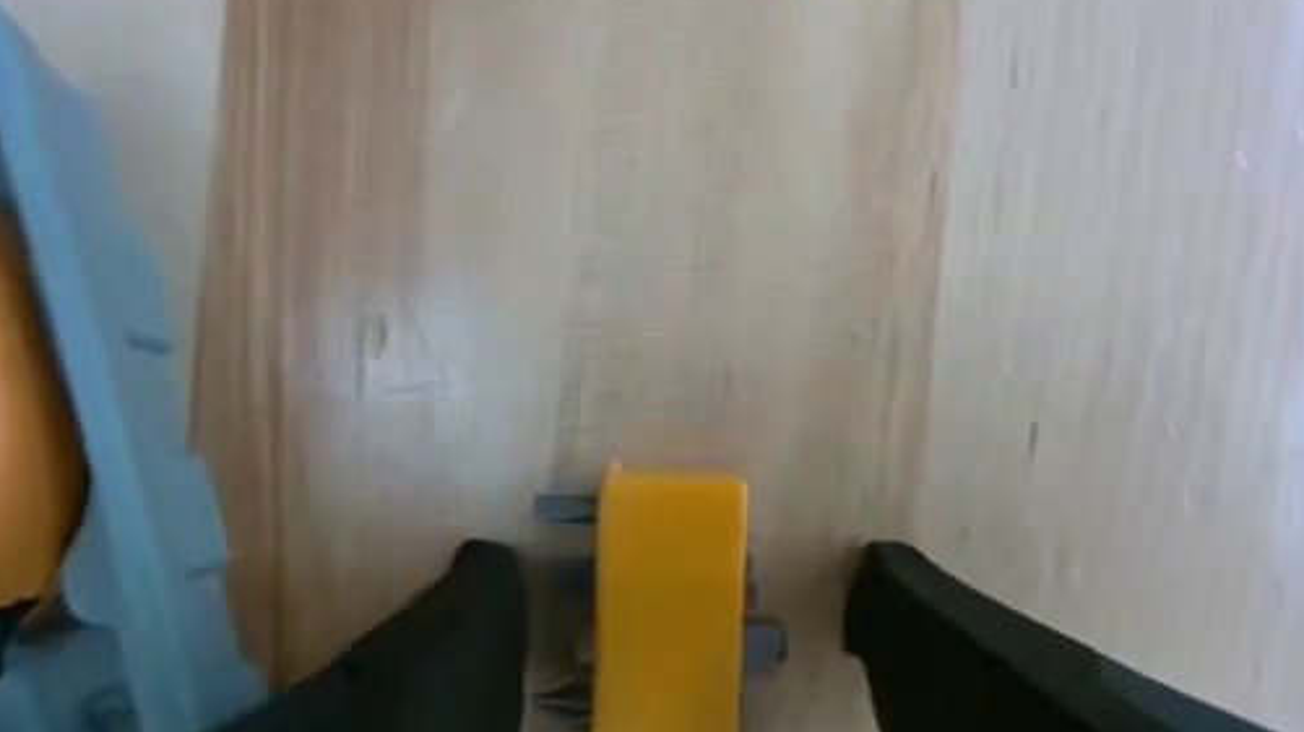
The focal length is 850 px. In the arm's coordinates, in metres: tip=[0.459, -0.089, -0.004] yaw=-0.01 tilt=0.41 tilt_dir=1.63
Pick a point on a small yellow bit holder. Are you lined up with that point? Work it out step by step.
Small yellow bit holder: at (665, 675)
Going straight down, the gripper lands at: (724, 598)
Gap right in the image ~ -0.008 m
Gap up in the image ~ -0.007 m
Image right, in the arm's axes = (cos(yaw), sin(yaw)) = (cos(-0.01), sin(-0.01)) = (1.000, -0.010)
Image up, in the arm's axes = (-sin(yaw), cos(yaw)) = (0.010, 1.000)
Move = gap right * image right + gap up * image up = -0.008 * (1.000, -0.010) + (-0.007) * (0.010, 1.000) = (-0.008, -0.007) m
Target = tip + move = (0.459, -0.089) + (-0.008, -0.007) = (0.451, -0.096) m
Length of the move = sqrt((-0.008)**2 + (-0.007)**2) = 0.011 m
Lined up (within 0.02 m)? 0.011 < 0.02, so yes
